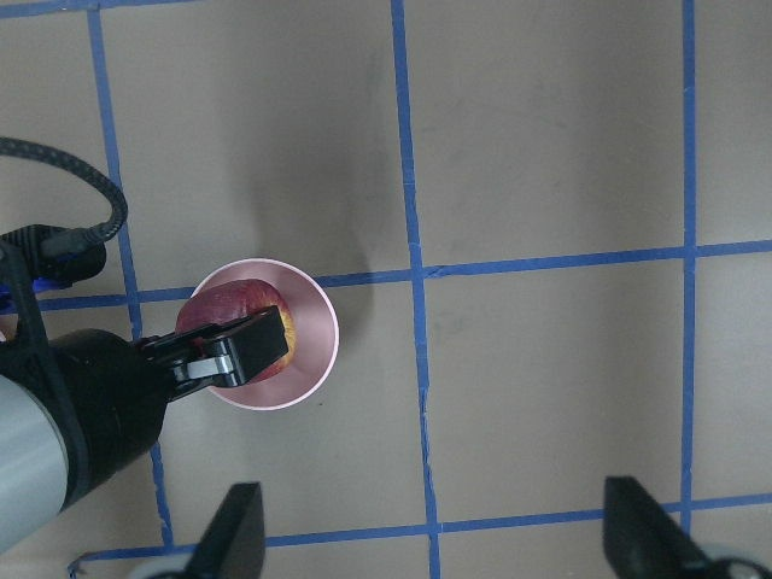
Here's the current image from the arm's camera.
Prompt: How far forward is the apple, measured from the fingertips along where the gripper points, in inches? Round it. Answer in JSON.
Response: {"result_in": 8}

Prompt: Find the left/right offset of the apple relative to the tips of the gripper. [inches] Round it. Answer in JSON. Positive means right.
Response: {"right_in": -5}

